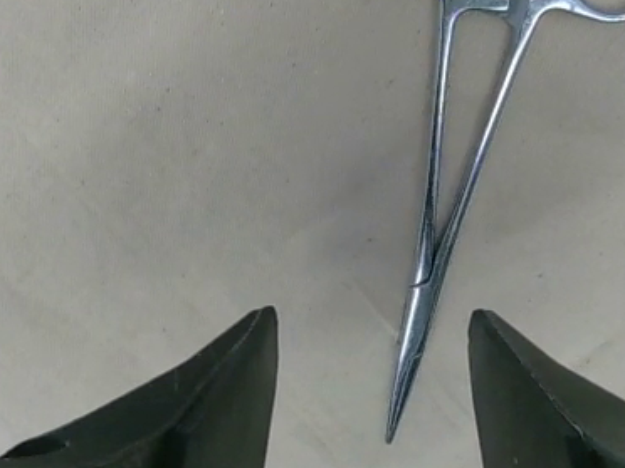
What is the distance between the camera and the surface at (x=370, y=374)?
19.0 cm
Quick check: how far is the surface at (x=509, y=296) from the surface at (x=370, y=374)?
4.6 cm
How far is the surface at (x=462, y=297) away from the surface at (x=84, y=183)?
10.2 cm
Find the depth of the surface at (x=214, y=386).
9.8 cm
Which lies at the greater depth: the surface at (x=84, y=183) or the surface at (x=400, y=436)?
the surface at (x=400, y=436)
